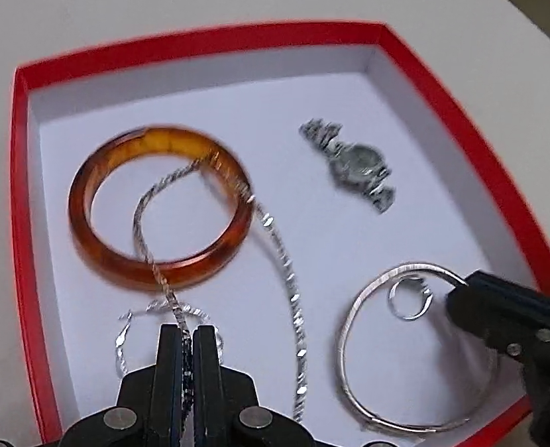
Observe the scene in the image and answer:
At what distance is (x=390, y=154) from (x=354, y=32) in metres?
0.071

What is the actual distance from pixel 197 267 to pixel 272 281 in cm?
3.0

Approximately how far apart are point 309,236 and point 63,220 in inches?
3.99

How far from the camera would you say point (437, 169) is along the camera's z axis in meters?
0.207

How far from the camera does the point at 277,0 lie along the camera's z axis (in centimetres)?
28.0

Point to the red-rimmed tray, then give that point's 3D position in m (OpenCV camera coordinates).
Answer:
(20, 204), at (-0.085, -0.007, 0.118)

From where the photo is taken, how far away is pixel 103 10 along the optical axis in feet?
0.770

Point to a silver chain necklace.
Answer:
[285, 270]

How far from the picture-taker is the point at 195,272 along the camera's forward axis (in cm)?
14.4

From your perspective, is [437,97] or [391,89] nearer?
[437,97]

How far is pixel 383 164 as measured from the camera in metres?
0.187

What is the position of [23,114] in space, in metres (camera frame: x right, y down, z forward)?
(-0.103, -0.047, 0.144)

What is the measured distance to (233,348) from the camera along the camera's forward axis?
14.0 cm

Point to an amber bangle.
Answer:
[160,211]

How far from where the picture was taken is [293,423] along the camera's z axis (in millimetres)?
77

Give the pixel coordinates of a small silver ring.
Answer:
(411, 301)

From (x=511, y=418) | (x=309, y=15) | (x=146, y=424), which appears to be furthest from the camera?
(x=309, y=15)

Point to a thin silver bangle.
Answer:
(368, 303)

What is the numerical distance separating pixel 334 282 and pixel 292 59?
0.397 ft

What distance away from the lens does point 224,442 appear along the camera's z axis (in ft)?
0.232

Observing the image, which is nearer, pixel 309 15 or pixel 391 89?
pixel 391 89

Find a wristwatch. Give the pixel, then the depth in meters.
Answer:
(352, 164), 0.187 meters

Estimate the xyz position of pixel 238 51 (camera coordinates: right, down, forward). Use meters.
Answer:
(-0.016, -0.086, 0.192)
